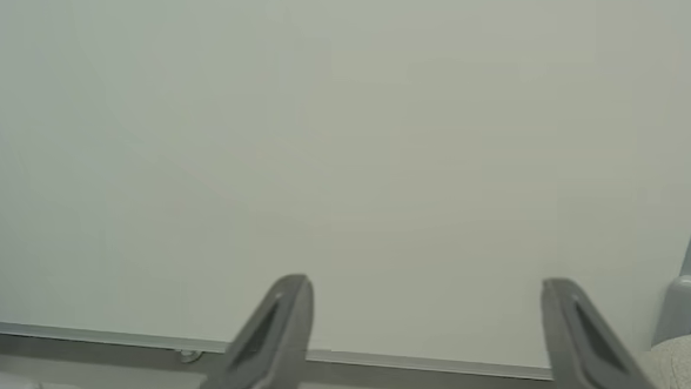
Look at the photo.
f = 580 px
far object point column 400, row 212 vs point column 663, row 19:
point column 400, row 212
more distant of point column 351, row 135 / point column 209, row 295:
point column 209, row 295
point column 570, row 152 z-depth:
24 inches
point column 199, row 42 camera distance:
25 inches
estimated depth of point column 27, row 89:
27 inches
